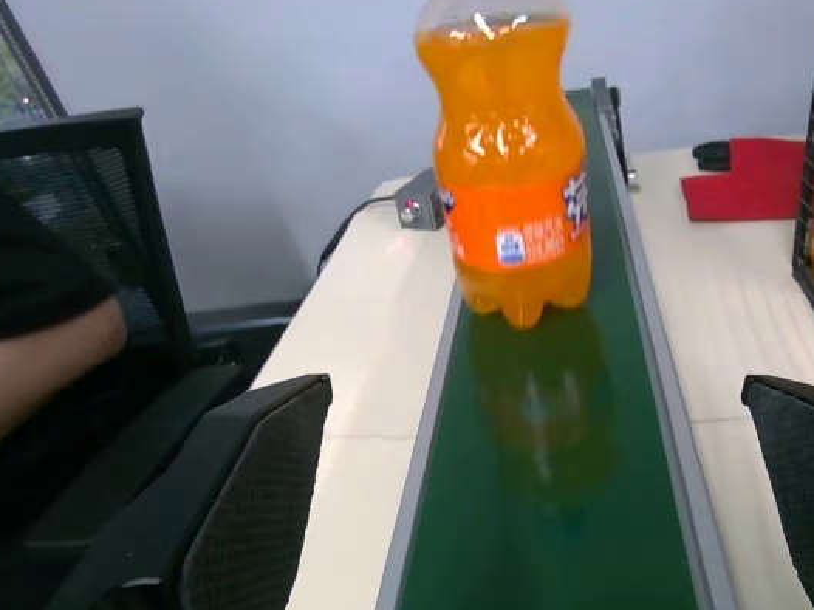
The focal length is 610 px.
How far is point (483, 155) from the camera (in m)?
0.25
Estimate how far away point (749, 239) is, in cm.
43.4
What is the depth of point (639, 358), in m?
0.24
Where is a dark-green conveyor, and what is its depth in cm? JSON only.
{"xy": [551, 558], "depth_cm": 17.2}
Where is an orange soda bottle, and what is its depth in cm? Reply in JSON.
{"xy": [509, 171], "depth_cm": 24.6}
